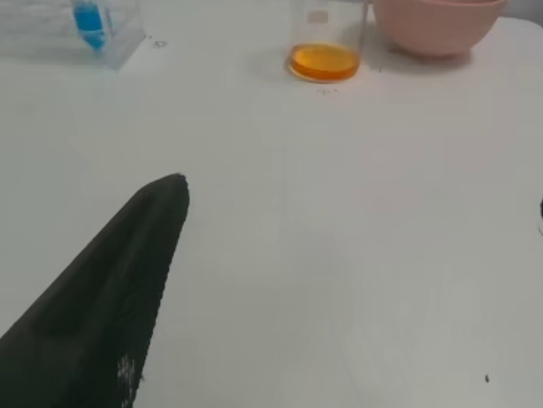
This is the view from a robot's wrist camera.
sensor-to-spot at pixel [146, 383] distance:
0.233 m.
the spot at pixel [496, 274] distance from lens:
0.282 m.
farther from viewpoint the spot at pixel [49, 2] vs the spot at pixel [22, 383]:
The spot at pixel [49, 2].
estimated depth of the spot at pixel [94, 380]:
0.076 m.
camera depth of the spot at pixel [21, 75]:
0.469 m.
camera-to-spot at pixel [473, 254] distance:
0.295 m.
